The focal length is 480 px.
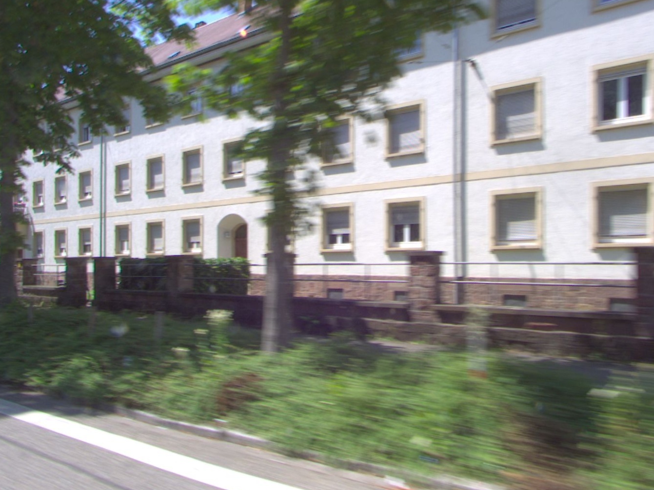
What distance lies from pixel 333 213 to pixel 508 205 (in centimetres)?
636

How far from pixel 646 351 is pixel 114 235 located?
2487 cm

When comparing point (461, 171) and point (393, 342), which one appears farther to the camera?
point (461, 171)

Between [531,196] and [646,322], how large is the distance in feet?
24.2

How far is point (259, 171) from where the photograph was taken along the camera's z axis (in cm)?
501

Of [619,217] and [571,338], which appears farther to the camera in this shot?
[619,217]

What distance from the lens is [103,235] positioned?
2640 cm

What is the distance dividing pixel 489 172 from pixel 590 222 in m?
3.12

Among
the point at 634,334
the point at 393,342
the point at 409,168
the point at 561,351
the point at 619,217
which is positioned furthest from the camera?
the point at 409,168

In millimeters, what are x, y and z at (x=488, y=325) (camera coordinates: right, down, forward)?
(2670, 1278, 7710)

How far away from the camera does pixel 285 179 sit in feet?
17.4

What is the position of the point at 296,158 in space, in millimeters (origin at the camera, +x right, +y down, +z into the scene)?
(-303, -863, 5045)

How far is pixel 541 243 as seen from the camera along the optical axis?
42.4 ft

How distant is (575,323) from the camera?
6.96 m

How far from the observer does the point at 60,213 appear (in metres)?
29.3

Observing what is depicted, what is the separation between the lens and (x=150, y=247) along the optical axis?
24.1m

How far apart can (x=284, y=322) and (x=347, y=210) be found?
1207cm

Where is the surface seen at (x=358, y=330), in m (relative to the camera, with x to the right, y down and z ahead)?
(0.63, 1.61, 9.25)

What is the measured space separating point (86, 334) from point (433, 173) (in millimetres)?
11041

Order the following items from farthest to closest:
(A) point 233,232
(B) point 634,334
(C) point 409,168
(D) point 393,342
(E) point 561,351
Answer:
(A) point 233,232 → (C) point 409,168 → (D) point 393,342 → (E) point 561,351 → (B) point 634,334

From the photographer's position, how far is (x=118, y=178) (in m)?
25.9

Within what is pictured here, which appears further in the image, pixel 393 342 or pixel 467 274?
pixel 467 274

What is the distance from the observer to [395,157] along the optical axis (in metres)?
15.8
